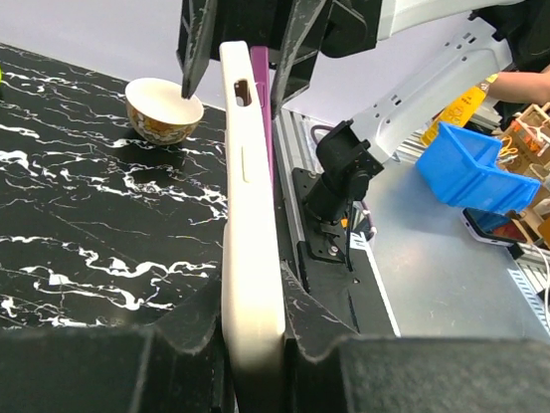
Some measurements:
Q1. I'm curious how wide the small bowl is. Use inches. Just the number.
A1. 4

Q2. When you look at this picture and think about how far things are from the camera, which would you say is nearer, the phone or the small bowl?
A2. small bowl

